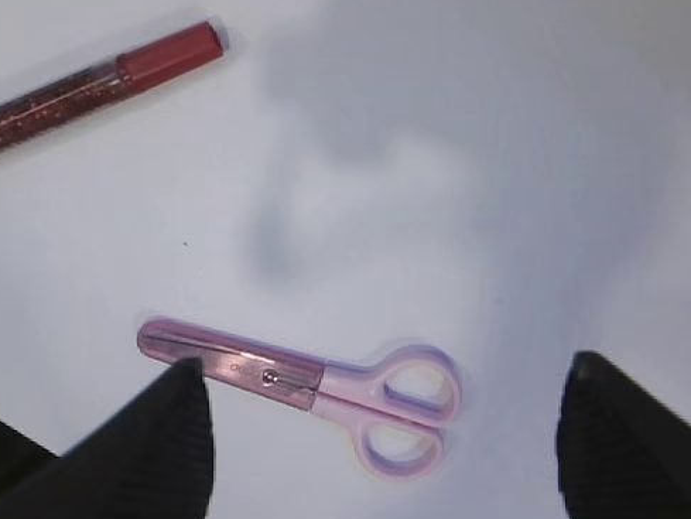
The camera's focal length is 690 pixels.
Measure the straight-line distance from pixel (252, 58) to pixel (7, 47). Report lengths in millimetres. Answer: 82 millimetres.
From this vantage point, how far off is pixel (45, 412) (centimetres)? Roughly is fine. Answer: 28 centimetres.
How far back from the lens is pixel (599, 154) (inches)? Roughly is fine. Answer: 10 inches.
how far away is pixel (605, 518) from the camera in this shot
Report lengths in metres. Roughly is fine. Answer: 0.10 metres.
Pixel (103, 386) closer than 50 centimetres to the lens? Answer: Yes.
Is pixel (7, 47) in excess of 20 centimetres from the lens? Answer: Yes.
